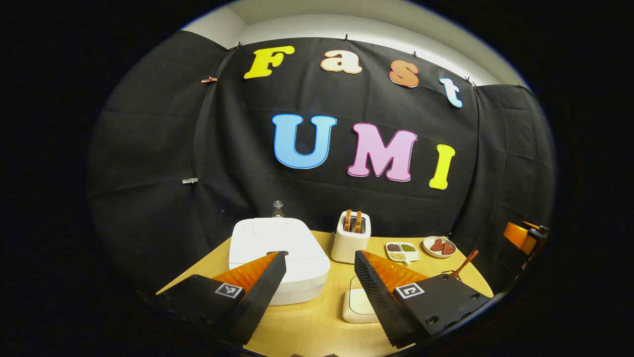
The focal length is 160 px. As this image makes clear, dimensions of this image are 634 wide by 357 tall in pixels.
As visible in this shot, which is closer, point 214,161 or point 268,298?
point 268,298

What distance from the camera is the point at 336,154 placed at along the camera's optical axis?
2.488 ft

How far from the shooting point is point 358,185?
77.2 cm

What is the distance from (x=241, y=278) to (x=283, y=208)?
0.758 meters

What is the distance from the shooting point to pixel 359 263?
0.123 meters

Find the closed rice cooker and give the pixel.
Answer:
(285, 238)

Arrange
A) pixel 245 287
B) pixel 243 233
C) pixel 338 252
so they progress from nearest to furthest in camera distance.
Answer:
pixel 245 287, pixel 243 233, pixel 338 252

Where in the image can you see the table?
(302, 327)

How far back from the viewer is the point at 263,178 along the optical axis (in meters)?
0.792

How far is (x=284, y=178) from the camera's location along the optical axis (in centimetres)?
79.7

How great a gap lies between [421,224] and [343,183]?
1.814 feet

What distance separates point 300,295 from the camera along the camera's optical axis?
273 millimetres

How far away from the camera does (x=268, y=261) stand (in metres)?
0.121

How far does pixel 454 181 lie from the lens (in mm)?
701

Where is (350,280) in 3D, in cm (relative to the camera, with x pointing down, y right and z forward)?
(38.2, 11.0, 43.5)

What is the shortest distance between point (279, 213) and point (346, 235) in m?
0.320

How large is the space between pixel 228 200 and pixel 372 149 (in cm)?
86.1

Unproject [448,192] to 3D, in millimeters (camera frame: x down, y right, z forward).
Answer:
(71, 777, 718)

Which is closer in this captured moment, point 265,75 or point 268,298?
point 268,298
